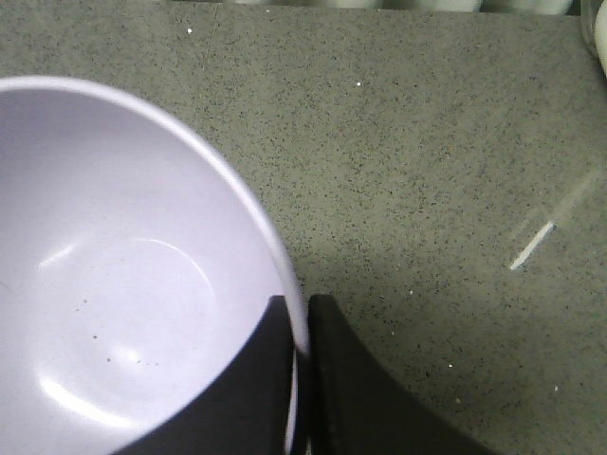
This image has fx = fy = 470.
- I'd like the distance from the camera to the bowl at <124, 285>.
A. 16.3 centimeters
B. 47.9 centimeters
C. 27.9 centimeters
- A
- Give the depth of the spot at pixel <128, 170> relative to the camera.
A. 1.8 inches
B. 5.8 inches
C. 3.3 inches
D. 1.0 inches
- B
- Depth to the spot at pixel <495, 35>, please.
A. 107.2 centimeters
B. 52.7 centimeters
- B
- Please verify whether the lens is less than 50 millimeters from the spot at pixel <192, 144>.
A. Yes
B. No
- B
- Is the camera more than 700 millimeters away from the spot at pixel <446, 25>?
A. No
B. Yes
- A
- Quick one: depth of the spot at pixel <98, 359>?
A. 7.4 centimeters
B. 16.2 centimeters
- B
